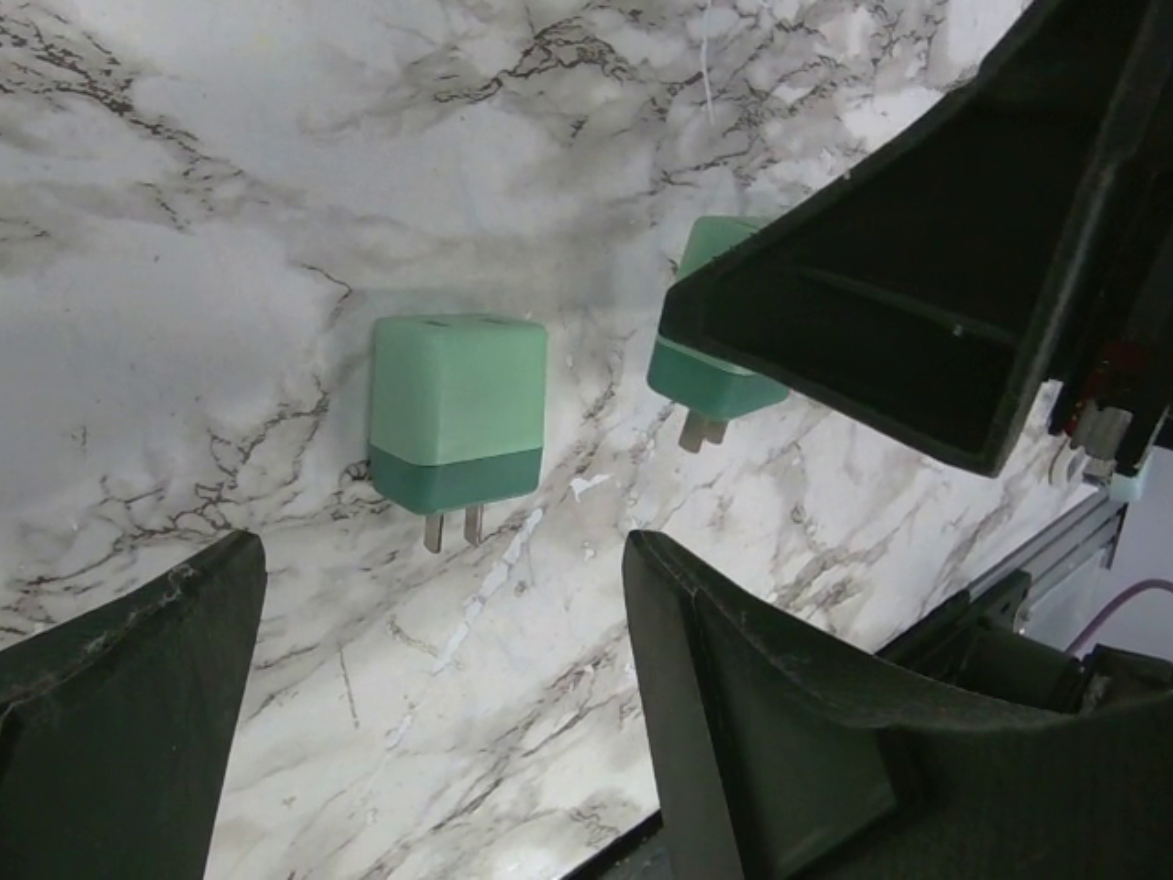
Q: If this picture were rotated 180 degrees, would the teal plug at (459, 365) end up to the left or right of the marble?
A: left
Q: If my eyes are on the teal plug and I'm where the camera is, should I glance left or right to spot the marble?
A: left
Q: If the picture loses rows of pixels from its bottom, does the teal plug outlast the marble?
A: no
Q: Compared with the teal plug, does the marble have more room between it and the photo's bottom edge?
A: yes
